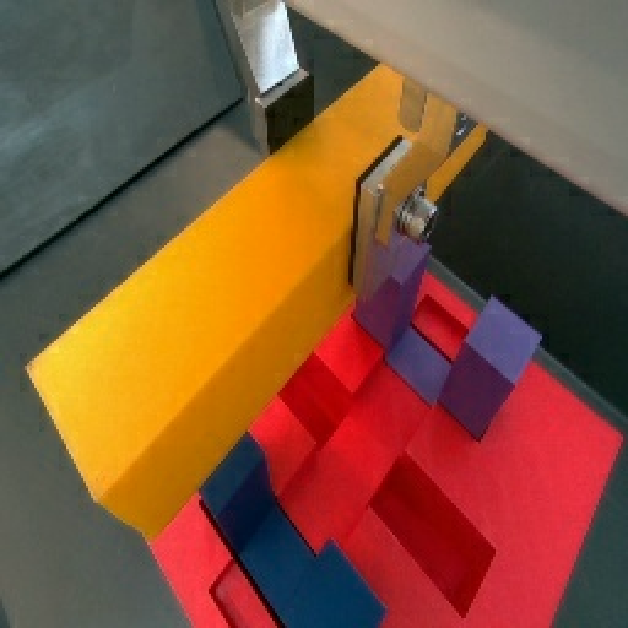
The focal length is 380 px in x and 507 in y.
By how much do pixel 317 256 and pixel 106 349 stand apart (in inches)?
2.38

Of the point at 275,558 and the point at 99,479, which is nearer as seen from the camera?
the point at 99,479

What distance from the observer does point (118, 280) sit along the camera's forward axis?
361 mm

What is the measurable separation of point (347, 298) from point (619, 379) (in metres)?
0.273

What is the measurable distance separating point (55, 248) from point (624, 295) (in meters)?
0.489

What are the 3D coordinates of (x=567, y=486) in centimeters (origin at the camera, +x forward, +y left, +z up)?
(22.2, -15.3, -7.6)

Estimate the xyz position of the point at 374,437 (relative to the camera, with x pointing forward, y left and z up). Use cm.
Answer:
(24.8, -4.3, -6.0)

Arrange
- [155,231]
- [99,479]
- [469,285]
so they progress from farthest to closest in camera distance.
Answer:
1. [155,231]
2. [469,285]
3. [99,479]

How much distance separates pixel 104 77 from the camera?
404 mm

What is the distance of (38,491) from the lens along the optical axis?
27.7cm

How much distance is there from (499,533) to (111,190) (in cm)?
41.8

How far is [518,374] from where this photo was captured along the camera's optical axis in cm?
19.3

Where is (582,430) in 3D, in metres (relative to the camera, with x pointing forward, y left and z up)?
(0.236, -0.172, -0.055)

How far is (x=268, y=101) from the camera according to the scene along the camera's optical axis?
125 mm

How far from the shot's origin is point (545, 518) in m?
0.214

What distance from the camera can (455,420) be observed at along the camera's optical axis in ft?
0.789

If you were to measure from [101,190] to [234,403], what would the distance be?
1.218 feet

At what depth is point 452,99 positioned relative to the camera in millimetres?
65

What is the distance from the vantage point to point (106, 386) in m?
0.095

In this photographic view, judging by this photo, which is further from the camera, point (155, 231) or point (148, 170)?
point (148, 170)

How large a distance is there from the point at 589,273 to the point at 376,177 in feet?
0.819

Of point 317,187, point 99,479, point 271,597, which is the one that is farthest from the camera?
point 271,597

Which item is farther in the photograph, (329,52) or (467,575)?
(329,52)
